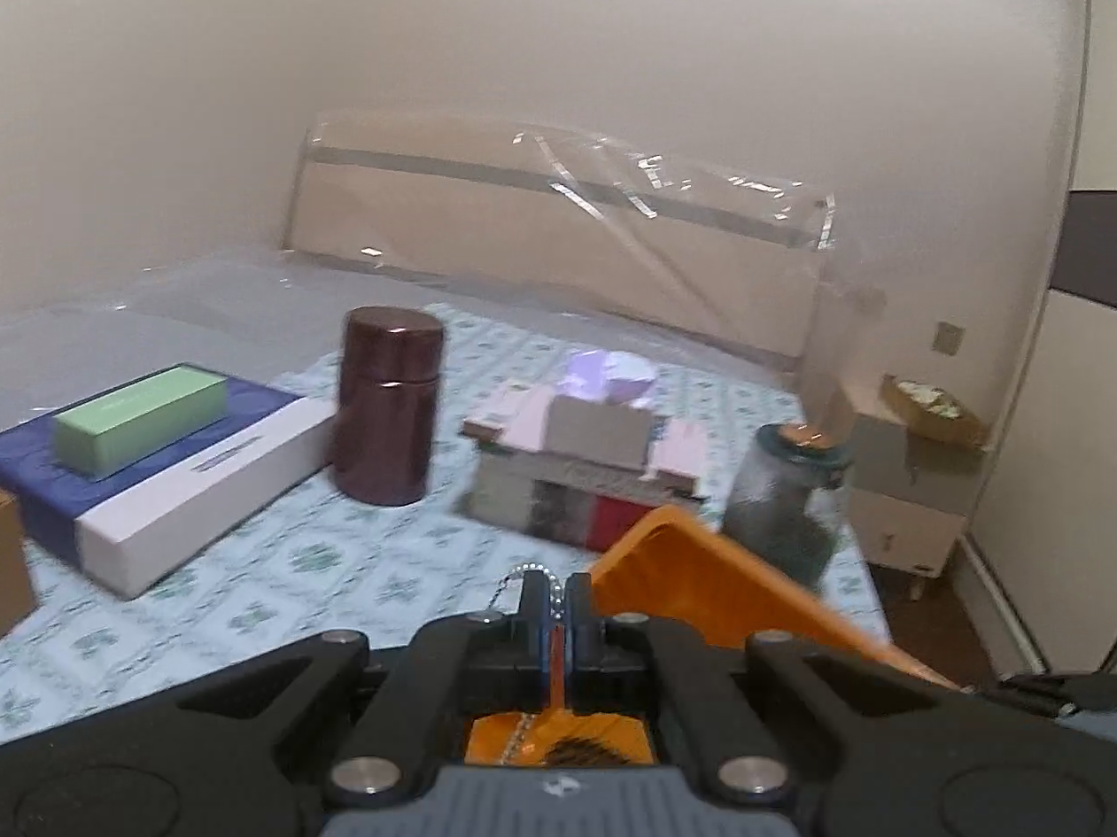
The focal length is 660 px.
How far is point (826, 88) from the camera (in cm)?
155.6
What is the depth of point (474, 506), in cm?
67.5
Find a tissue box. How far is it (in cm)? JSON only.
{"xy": [132, 526], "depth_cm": 44.0}
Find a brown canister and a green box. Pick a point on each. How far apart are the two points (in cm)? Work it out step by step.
Brown canister: at (388, 390), depth: about 64.0 cm
Green box: at (142, 418), depth: about 52.6 cm
Difference across the image: about 22.0 cm
Depth difference = 64.0 - 52.6 = 11.4 cm
Total distance = sqrt(difference across the image^2 + depth difference^2) = sqrt(22.0^2 + 11.4^2) = 24.8 cm
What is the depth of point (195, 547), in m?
0.51
